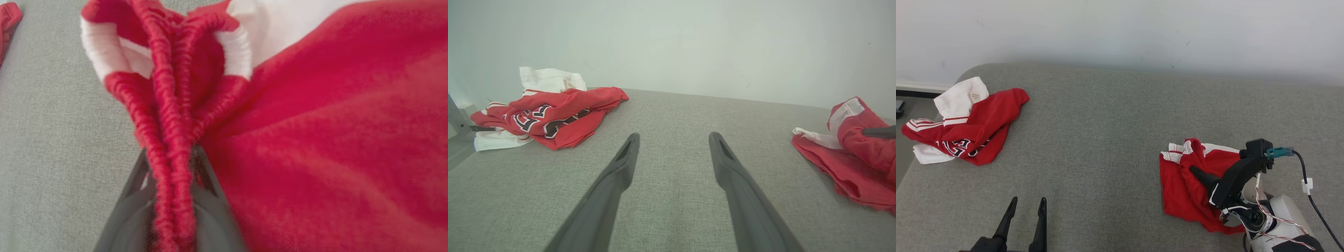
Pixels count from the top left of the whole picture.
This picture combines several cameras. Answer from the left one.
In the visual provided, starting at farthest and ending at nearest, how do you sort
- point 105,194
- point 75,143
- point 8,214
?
point 8,214
point 75,143
point 105,194

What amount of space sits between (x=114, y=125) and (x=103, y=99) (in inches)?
1.14

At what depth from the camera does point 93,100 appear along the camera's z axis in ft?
0.77

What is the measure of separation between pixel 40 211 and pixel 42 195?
0.01 m

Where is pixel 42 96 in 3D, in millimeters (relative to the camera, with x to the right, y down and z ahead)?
(-188, -32, 288)

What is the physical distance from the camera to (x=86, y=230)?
20.9 cm

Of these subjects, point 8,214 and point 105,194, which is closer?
point 105,194

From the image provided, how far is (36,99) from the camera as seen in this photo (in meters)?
0.29

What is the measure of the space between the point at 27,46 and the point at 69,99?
0.16 m

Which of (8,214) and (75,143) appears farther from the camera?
(8,214)

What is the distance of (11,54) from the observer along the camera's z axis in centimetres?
37.6

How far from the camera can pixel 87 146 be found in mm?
226

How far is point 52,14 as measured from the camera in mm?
331

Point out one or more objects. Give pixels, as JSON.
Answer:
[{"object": "elastic waistband", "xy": [170, 84]}]

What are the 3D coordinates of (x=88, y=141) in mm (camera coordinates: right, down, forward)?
(-109, 12, 227)

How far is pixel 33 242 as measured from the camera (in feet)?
0.81

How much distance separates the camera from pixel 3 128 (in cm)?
32.6

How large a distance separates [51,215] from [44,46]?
19.4 centimetres
